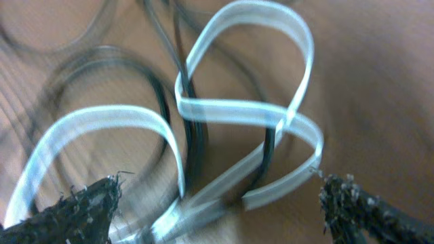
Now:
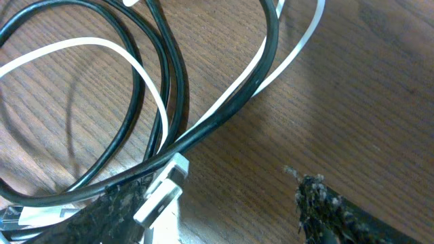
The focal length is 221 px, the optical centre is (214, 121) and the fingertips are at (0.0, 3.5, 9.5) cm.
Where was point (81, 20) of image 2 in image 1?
[122, 88]
